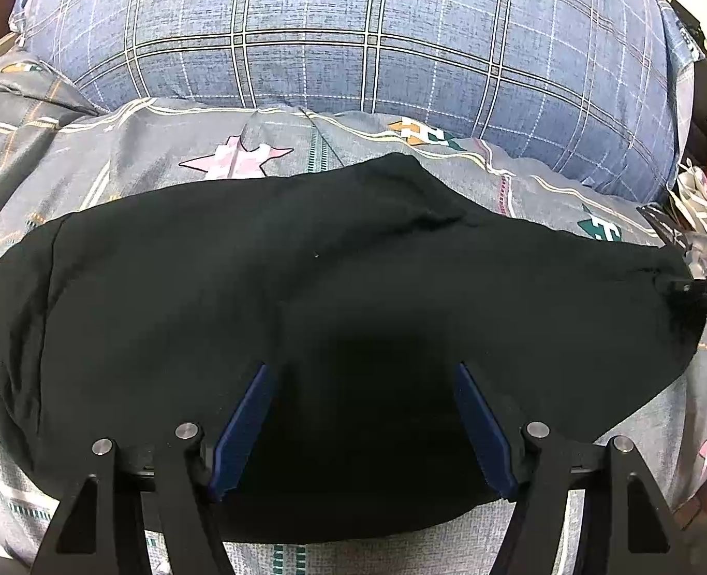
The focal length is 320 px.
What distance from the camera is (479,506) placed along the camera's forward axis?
0.405 feet

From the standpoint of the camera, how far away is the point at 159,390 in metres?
0.111

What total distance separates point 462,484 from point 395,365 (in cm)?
6.6

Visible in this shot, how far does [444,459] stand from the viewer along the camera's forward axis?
123 mm

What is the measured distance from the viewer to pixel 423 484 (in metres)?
0.116

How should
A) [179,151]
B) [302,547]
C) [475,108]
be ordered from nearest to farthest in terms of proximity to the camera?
1. [302,547]
2. [179,151]
3. [475,108]

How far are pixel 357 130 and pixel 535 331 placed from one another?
0.253m

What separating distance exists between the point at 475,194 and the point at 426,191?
0.290ft

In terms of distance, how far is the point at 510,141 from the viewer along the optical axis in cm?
37.2

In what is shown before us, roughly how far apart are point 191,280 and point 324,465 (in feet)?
0.324

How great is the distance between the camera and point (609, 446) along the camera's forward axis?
60 mm

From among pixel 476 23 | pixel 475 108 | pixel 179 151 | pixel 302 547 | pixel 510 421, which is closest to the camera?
pixel 510 421

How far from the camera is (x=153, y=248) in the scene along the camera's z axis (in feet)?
0.438

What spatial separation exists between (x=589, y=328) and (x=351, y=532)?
0.637ft

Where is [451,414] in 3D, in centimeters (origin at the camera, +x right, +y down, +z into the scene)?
(4.5, 5.9, 13.5)

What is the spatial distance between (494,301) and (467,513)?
12.1 centimetres

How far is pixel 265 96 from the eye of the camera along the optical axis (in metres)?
0.333

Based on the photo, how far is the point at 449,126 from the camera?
36.6 cm

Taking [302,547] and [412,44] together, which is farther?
[412,44]

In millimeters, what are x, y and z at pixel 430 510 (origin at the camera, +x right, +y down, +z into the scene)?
(33, 97, 111)

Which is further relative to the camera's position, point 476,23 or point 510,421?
point 476,23

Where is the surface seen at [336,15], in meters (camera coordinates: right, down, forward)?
(-0.022, -0.306, 0.262)

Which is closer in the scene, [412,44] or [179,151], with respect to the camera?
[179,151]
